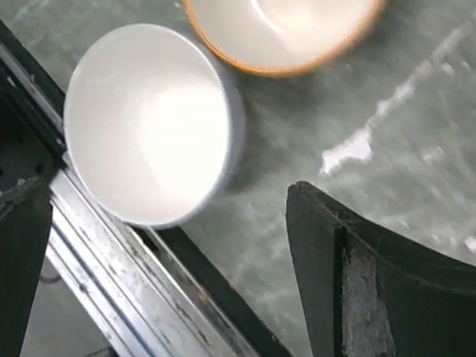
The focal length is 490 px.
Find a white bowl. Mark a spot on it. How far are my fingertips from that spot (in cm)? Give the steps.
Where the fingertips would meet: at (176, 186), depth ≈ 14.9 cm
White bowl: at (154, 109), depth ≈ 31.7 cm
Forward = object depth − fingertip depth = 31.7 − 14.9 = 16.8 cm
Right of the fingertips ≈ -1.8 cm
Down from the fingertips ≈ -3.1 cm
Straight-line distance = √(forward² + right² + down²) = √(16.8² + (-1.8)² + (-3.1)²) = 17.2 cm
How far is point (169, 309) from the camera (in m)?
0.365
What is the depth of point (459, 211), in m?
0.264
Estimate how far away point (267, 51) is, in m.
0.283
